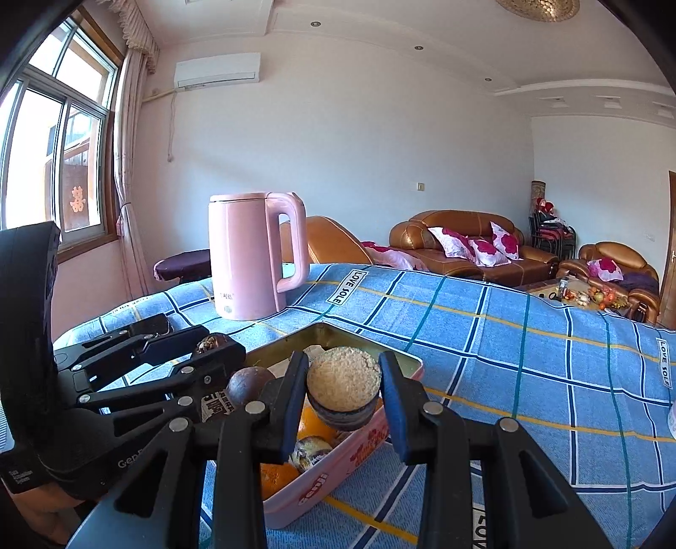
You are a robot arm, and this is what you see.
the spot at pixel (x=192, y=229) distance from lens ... 2.00 metres
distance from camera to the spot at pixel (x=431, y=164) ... 2.56 metres
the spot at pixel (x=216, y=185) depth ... 1.96 metres
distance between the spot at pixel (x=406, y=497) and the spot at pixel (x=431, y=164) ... 3.05 metres
